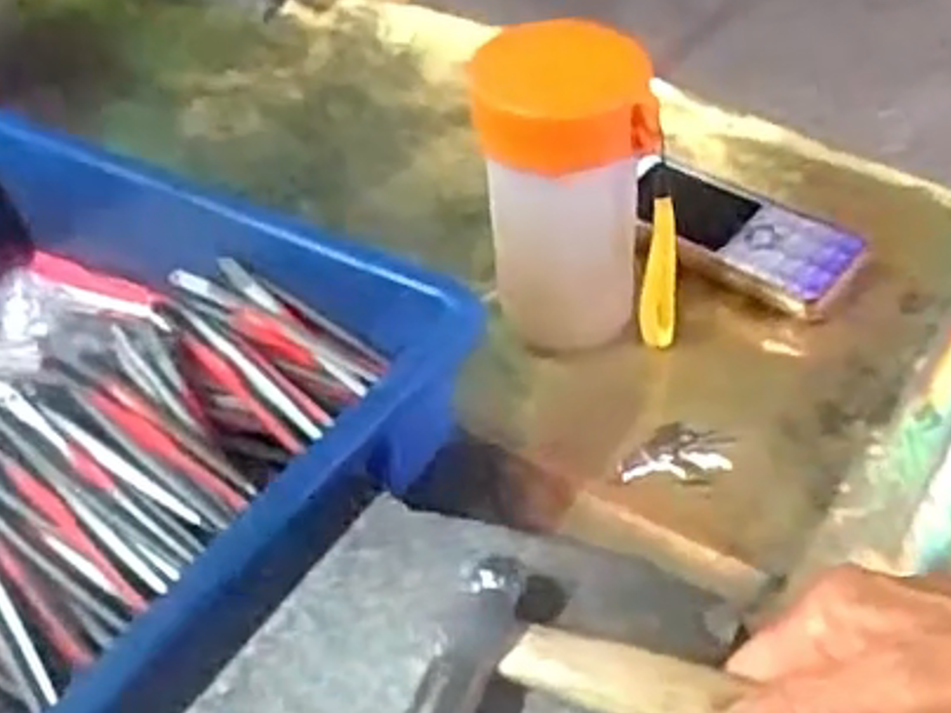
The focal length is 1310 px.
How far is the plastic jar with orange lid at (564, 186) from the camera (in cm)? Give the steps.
Endpoints: (551, 20), (598, 349)
Actual span ≈ 14.0 cm
Span in the image = √((598 - 551)² + (349 - 20)²) = 332 px
Depth = focal length · actual span / span in the image = 1310 · 14.0 / 332 = 55.2 cm
